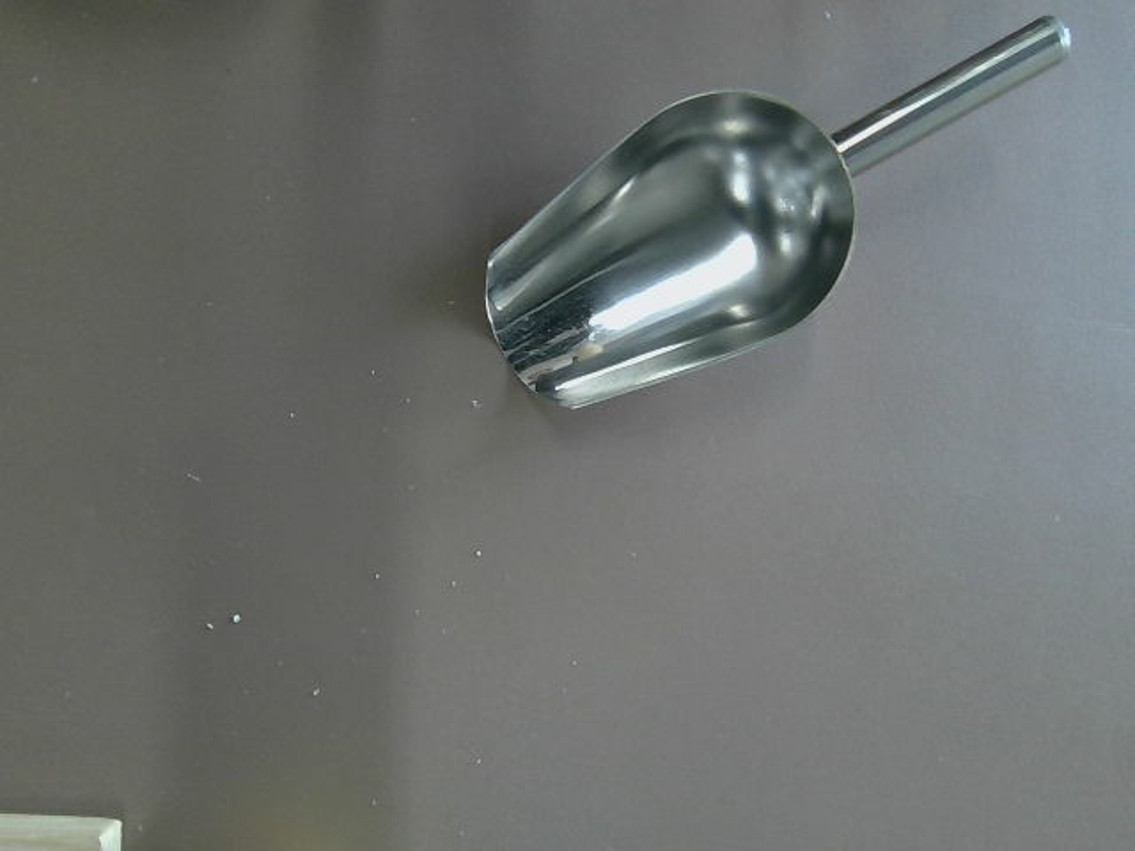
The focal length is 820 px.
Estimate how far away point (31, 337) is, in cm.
33.2
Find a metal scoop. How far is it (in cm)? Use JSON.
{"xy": [685, 242], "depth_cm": 32.5}
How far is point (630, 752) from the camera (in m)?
0.346
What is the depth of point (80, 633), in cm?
33.3
